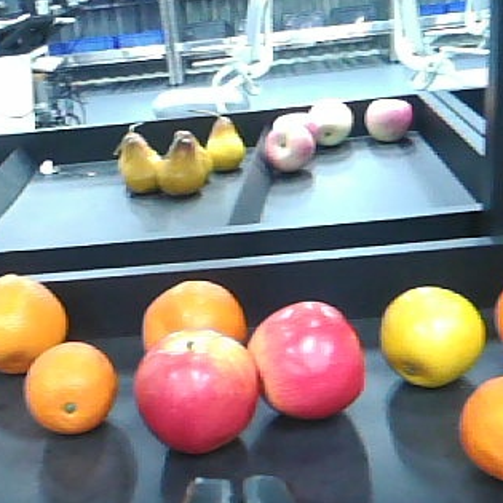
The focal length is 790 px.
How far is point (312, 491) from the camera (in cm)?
55.6
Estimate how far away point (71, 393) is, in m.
0.624
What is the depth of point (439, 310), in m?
0.632
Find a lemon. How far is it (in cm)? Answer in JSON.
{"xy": [431, 326], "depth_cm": 62.9}
